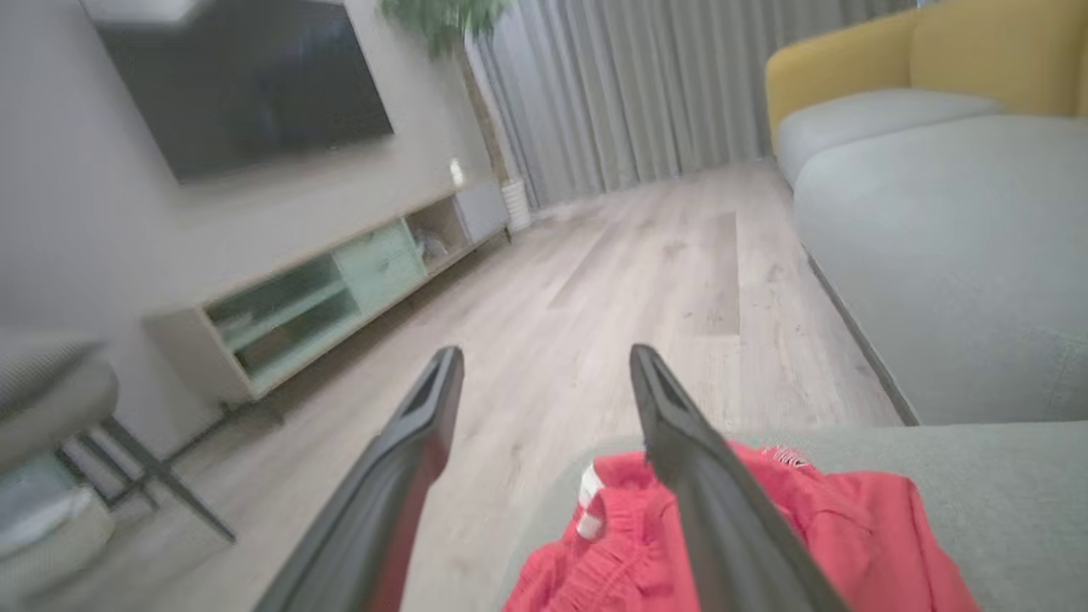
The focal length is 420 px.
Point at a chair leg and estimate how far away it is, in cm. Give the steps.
Pixel: (156, 468)
Edges: (103, 421), (236, 539)
Size in the image = √((236 - 103)² + (539 - 421)²) = 178 px
True size ≈ 39.9 cm
Distance = focal length × true size / size in the image = 420 × 39.9 / 178 = 94.1 cm
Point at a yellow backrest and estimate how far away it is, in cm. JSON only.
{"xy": [995, 48], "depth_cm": 122.3}
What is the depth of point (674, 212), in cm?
238.2
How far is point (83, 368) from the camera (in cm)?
83.1
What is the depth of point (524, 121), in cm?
353.4
